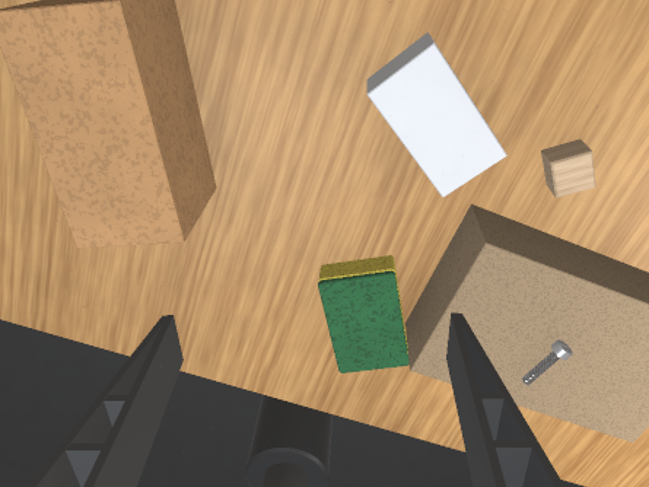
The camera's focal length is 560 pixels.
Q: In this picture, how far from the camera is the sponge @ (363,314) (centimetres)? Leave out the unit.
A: 46.8
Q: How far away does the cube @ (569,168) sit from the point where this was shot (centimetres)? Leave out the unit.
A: 39.9
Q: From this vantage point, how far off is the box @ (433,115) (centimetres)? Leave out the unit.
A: 37.2
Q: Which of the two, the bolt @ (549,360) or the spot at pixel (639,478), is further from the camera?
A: spot at pixel (639,478)
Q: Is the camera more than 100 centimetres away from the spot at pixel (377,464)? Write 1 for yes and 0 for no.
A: 1
